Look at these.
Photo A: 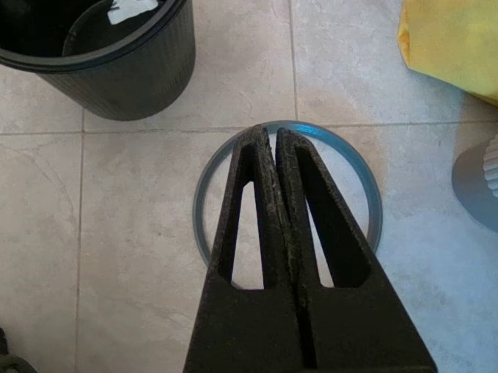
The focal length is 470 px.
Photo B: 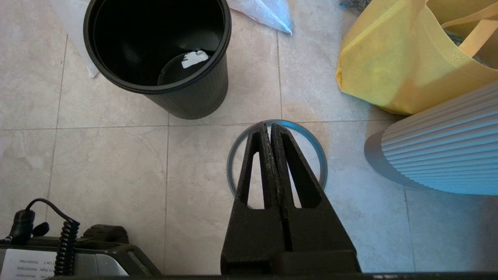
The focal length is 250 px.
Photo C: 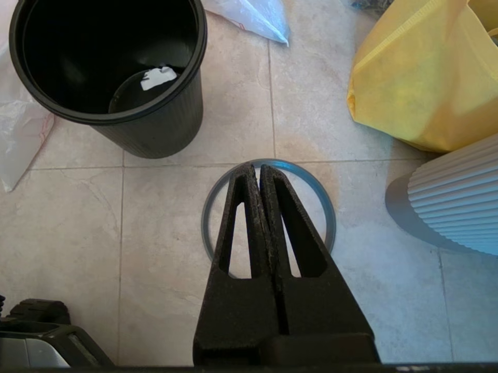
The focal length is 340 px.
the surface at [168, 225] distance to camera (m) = 0.639
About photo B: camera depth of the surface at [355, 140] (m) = 0.654
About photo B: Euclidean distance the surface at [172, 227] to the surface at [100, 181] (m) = 0.226
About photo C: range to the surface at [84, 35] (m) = 0.529
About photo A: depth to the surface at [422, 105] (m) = 0.669
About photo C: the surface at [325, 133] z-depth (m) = 0.679
